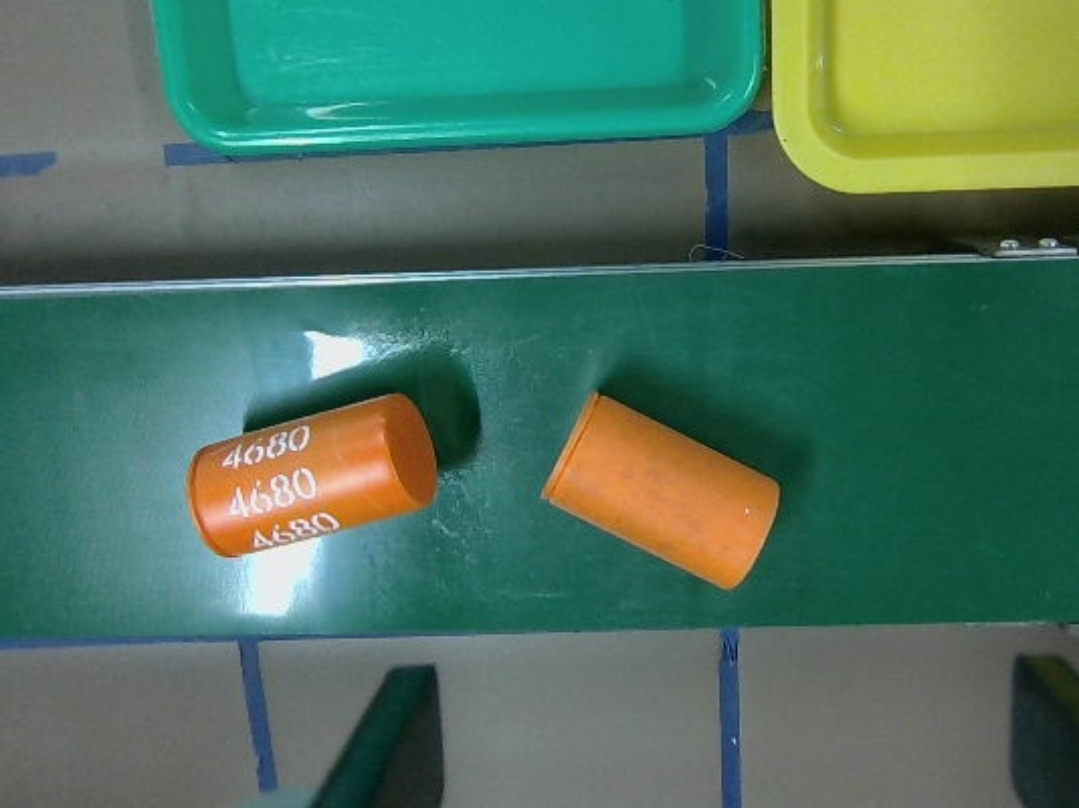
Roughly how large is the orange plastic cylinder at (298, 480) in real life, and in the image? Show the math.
True size ≈ 9.1 cm
Edge pixels: (193, 509), (431, 444)
Size in the image = √((431 - 193)² + (509 - 444)²) = 247 px
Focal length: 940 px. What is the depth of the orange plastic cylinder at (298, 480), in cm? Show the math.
Depth = focal length · true size / size in the image = 940 · 9.1 / 247 = 34.6 cm
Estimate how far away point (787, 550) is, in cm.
38.4
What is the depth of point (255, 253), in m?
0.435
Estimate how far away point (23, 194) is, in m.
0.433
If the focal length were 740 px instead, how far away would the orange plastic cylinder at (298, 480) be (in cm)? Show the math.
Depth = focal length · true size / size in the image = 740 · 9.1 / 247 = 27.3 cm
